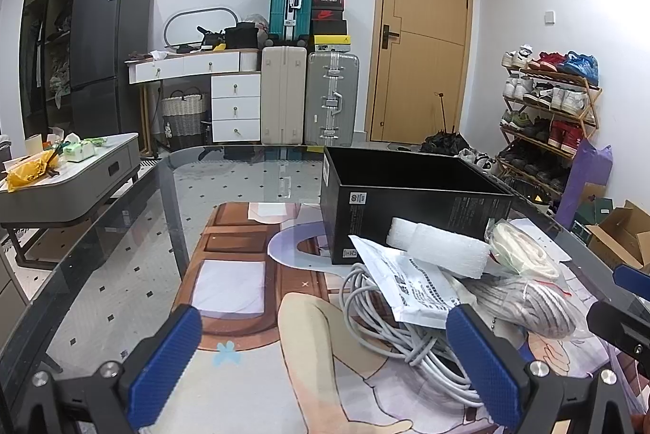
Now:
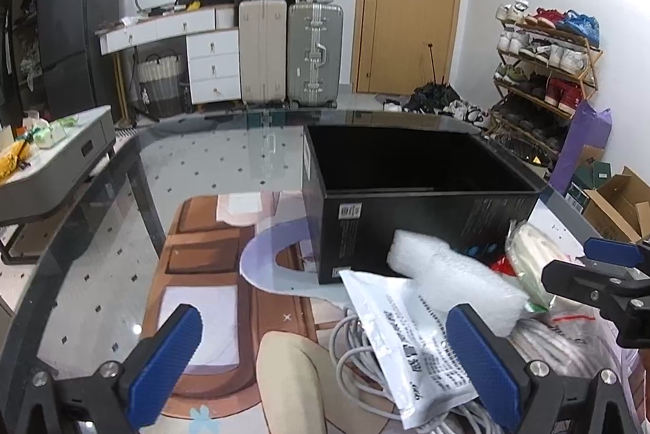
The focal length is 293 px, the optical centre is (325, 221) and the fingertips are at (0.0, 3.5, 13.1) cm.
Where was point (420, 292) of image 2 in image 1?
[411, 257]
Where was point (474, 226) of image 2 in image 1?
[458, 221]
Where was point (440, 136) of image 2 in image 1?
[434, 158]
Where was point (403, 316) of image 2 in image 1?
[396, 267]
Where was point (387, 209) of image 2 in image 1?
[387, 202]
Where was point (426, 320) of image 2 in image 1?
[415, 273]
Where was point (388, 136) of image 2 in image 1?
[392, 156]
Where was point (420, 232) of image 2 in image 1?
[413, 222]
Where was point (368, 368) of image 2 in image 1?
[370, 319]
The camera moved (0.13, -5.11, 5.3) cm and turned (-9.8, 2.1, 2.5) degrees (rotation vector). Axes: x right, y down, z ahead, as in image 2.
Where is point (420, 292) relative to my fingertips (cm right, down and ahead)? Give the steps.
In image 1: (411, 257)
Lens distortion: small
Corrected for the turn = (411, 257) rotated by (9.8, -2.1, -2.5) degrees = (399, 203)
Disparity in y = 203 - 292 = -89 px
Pixels from centre = 203 - 221 = -18 px
Depth = (focal length * move down - pixels from centre * move ahead) / disparity = (293 * (-5.11) - (-18) * 5.3) / (-89) = (-1497.23 - (-95.4)) / (-89) = -1401.83 / (-89) = 15.8 cm
Right of the camera ≈ 5.4 cm
Down from the camera ≈ 4.1 cm
Offset = (right, down, depth) - fingertips = (5.4, 4.1, 15.8) - (0.0, 3.5, 13.1) = (5.4, 0.6, 2.7) cm
Would closing now pinch that exact spot? no
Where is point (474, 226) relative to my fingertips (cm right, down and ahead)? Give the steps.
In image 1: (458, 221)
Lens distortion: significant, but it mostly cancels in the depth
Corrected for the turn = (458, 221) rotated by (9.8, -2.1, -2.5) degrees = (446, 165)
Disparity in y = 165 - 226 = -61 px
Pixels from centre = 165 - 221 = -56 px
Depth = (focal length * move down - pixels from centre * move ahead) / disparity = (293 * (-5.11) - (-56) * 5.3) / (-61) = (-1497.23 - (-296.8)) / (-61) = -1200.43 / (-61) = 19.7 cm
Right of the camera ≈ 11.1 cm
Down from the camera ≈ 0.4 cm
Offset = (right, down, depth) - fingertips = (11.1, 0.4, 19.7) - (0.0, 3.5, 13.1) = (11.1, -3.1, 6.6) cm
Would closing now pinch that exact spot? no
